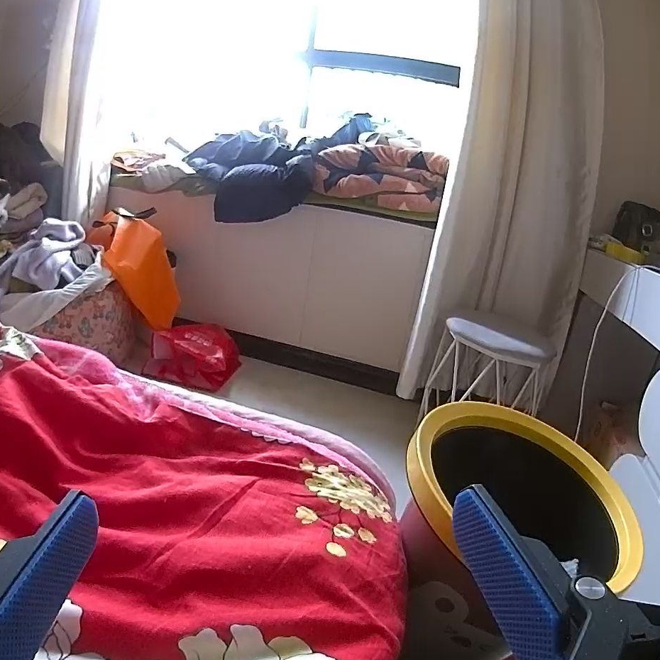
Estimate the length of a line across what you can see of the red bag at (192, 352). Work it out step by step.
Physical size ≈ 34.1 cm
Edges: (152, 342), (239, 365)
Size in the image = √((239 − 152)² + (365 − 342)²) = 90 px
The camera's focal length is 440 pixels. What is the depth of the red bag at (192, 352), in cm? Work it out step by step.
Distance = focal length × physical size ÷ size in the image = 440 × 34.1 ÷ 90 = 166.7 cm
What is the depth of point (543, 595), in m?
0.065
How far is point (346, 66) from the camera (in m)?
1.769
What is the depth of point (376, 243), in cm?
142.1
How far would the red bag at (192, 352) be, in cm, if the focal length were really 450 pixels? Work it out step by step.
Distance = focal length × physical size ÷ size in the image = 450 × 34.1 ÷ 90 = 170.5 cm
